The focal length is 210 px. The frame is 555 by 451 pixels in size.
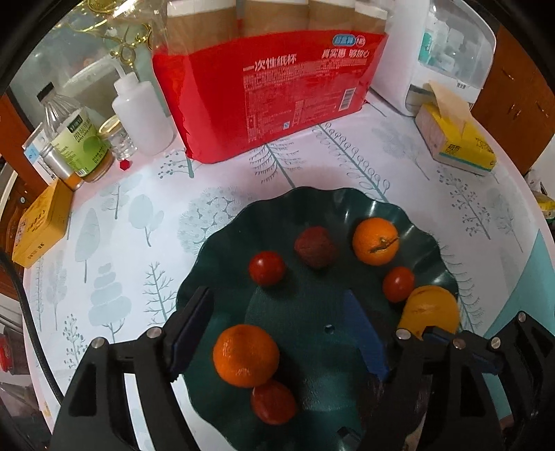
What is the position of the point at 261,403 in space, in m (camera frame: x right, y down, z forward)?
(-0.010, 0.112, 0.109)

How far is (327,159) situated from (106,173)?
0.34m

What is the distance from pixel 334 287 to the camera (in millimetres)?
169

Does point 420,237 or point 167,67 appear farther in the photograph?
point 420,237

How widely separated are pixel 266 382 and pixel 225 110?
0.753 ft

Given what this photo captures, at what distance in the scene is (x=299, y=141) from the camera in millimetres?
254

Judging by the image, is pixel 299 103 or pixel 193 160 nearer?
pixel 299 103

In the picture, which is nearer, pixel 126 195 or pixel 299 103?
pixel 299 103

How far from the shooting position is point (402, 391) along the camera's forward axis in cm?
4.4

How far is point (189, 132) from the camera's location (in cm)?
19.0

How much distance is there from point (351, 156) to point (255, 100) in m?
0.13

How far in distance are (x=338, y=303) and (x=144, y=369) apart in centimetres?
14.7

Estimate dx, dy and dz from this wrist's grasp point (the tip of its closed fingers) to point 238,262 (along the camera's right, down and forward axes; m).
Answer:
(-0.031, -0.012, 0.043)

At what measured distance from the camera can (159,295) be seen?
17.6 centimetres

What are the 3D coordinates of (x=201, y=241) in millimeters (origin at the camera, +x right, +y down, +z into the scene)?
(-73, 6, 199)

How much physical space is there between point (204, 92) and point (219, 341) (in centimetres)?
19.4

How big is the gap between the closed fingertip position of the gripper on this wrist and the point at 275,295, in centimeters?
4.1

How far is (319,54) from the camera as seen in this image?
0.15 meters

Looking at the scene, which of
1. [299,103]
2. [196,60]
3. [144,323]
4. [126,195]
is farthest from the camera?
[126,195]

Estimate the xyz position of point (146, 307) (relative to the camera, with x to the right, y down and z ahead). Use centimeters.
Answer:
(-12.5, 7.0, 17.1)

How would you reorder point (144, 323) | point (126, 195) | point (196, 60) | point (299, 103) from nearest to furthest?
point (196, 60) < point (144, 323) < point (299, 103) < point (126, 195)

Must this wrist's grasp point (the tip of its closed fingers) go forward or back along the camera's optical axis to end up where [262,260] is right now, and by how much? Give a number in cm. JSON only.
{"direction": "forward", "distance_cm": 2.8}

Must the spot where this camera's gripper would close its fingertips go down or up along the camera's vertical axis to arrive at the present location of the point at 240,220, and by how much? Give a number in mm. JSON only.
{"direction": "up", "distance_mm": 47}

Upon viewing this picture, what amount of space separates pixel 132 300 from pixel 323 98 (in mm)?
314

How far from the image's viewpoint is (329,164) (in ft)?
0.77

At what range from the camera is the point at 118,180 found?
24.8 cm

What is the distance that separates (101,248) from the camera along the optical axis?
20.0 centimetres
